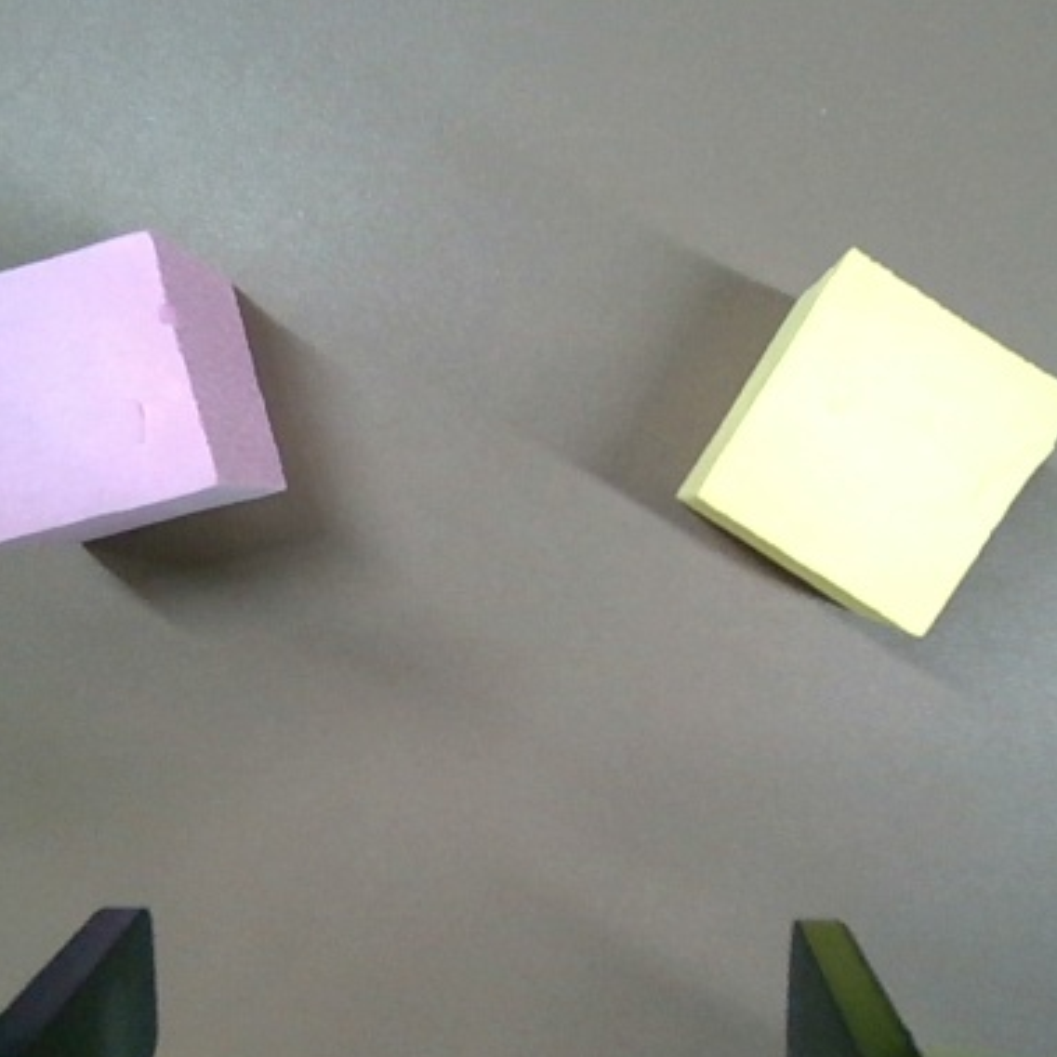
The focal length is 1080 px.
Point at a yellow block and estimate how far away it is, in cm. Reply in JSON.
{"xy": [888, 430], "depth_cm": 23.3}
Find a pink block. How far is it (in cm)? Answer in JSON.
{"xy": [90, 389], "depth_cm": 24.2}
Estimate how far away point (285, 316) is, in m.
0.298
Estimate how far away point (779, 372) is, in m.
0.234
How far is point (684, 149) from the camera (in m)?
0.290
